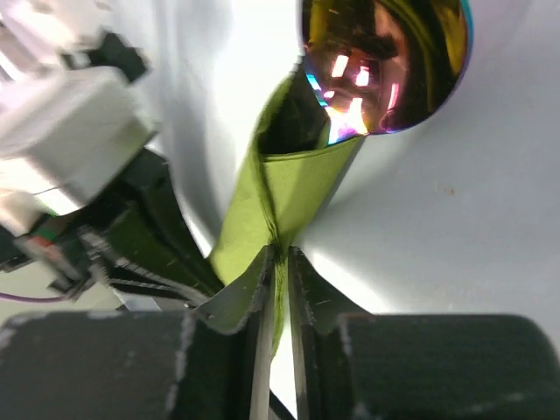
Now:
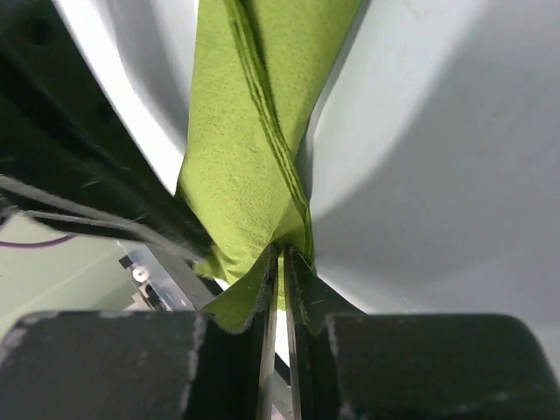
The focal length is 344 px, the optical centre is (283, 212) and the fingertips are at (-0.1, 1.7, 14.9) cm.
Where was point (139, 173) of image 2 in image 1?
[194, 259]
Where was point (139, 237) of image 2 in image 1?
[185, 297]
